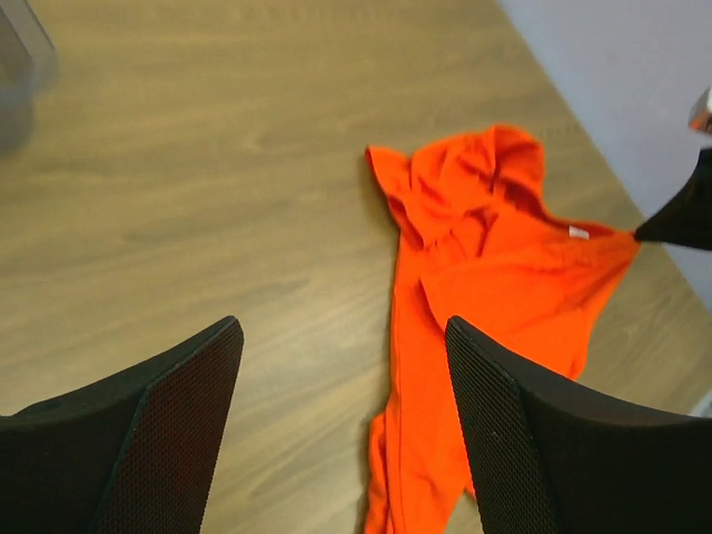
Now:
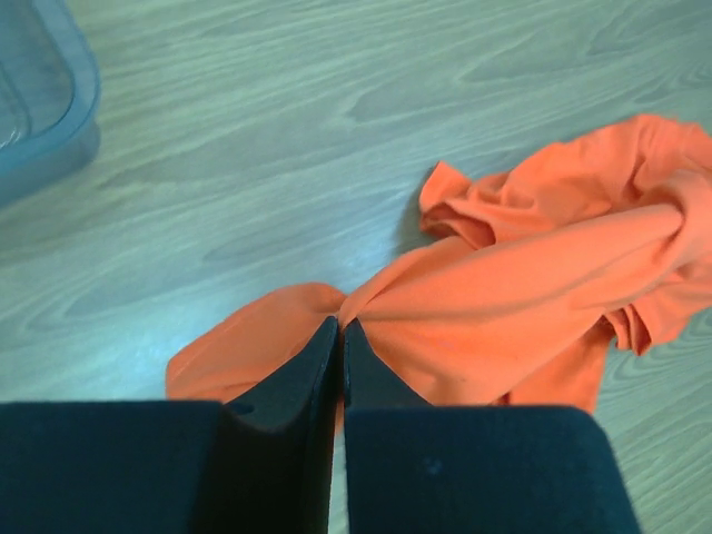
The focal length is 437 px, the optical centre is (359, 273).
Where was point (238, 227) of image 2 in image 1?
[159, 215]
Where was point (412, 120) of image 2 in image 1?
[307, 150]
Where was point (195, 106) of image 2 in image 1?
[124, 121]
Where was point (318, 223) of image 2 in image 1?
[231, 217]
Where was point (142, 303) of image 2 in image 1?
[62, 272]
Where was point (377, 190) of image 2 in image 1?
[280, 197]
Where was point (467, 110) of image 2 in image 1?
[349, 148]
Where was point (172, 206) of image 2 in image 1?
[98, 194]
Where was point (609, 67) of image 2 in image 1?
[449, 131]
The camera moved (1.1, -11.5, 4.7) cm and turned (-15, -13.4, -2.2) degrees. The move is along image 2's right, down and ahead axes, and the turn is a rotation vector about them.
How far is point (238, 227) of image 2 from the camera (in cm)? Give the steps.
In image 1: (159, 215)
Lens distortion: small
Corrected for the turn = (159, 215) rotated by (15, 13.4, 2.2) degrees = (268, 95)
Parallax in y = 95 − 227 = -132 px
Pixels from centre = 95 − 273 = -178 px
Depth = (focal length × move down − pixels from centre × move ahead) ÷ parallax = (437 × (-11.5) − (-178) × 4.7) ÷ (-132) = (-5025.5 − (-836.6)) ÷ (-132) = -4188.9 ÷ (-132) = 31.7 cm
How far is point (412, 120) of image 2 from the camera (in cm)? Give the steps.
In image 1: (307, 150)
Lens distortion: small
Corrected for the turn = (307, 150) rotated by (15, 13.4, 2.2) degrees = (418, 13)
Parallax in y = 13 − 120 = -107 px
Pixels from centre = 13 − 273 = -260 px
Depth = (focal length × move down − pixels from centre × move ahead) ÷ parallax = (437 × (-11.5) − (-260) × 4.7) ÷ (-107) = (-5025.5 − (-1222)) ÷ (-107) = -3803.5 ÷ (-107) = 35.5 cm
